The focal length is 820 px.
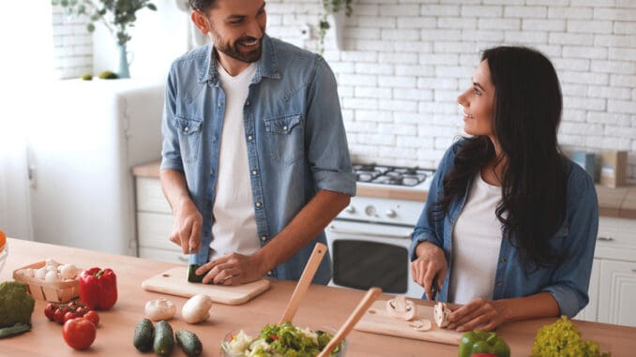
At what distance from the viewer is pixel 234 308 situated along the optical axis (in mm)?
2209

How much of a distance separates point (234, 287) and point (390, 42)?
2481mm

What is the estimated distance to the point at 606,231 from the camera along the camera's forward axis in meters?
3.67

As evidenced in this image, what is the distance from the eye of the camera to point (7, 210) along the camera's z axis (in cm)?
446

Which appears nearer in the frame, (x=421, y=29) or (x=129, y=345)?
(x=129, y=345)

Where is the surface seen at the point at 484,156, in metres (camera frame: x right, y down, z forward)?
(0.48, -0.06, 2.40)

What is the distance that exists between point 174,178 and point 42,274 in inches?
21.9

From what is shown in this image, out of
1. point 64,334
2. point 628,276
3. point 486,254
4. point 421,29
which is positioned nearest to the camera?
point 64,334

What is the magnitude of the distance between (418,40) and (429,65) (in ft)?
0.46

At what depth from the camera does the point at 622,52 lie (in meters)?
4.05

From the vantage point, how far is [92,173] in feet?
14.8

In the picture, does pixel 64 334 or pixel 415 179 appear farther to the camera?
pixel 415 179

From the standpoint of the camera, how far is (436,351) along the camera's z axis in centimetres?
194

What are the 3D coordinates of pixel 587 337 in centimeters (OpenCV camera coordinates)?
(66, 39, 203)

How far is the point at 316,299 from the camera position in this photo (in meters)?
2.27

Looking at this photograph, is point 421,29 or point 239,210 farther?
point 421,29

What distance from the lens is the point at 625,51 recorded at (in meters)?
4.04

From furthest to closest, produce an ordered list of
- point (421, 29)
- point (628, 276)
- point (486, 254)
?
point (421, 29) → point (628, 276) → point (486, 254)

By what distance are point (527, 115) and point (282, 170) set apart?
755mm

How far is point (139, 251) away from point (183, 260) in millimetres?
295

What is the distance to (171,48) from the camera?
4.86 m

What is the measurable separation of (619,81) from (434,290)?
7.12ft

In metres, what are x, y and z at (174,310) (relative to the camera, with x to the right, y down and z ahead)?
(-0.37, 0.34, 2.13)
